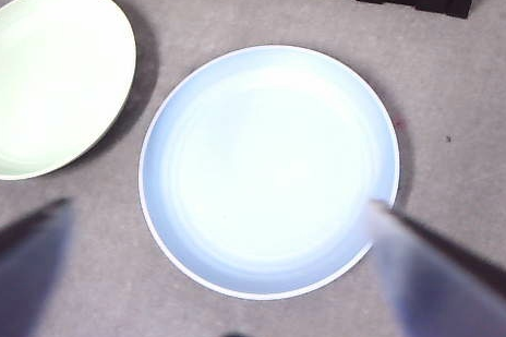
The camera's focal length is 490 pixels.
Q: How far apart are the jaw tips and the green plate at pixel [37, 79]? Tell me briefly.
A: Something like 0.411 meters.
Q: how much further does the gripper need to advance to be level with the blue plate at pixel [269, 165]
Tell me briefly.
A: Approximately 0.242 meters.
Q: sideways move needed to align with the blue plate at pixel [269, 165]? Tell me briefly.
A: Just about 0.034 meters to the right.
